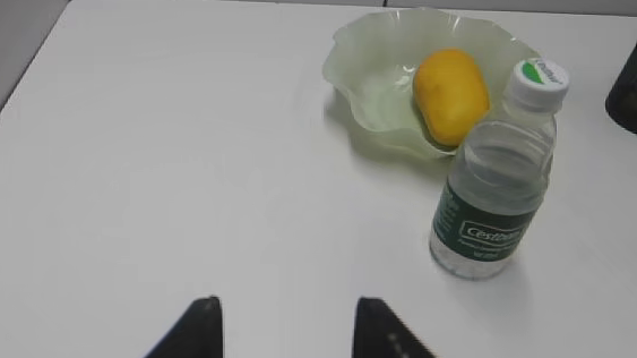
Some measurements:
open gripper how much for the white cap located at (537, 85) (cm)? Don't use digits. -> three centimetres
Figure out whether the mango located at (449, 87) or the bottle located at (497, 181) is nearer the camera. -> the bottle
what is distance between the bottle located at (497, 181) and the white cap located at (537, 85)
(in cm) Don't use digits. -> seven centimetres
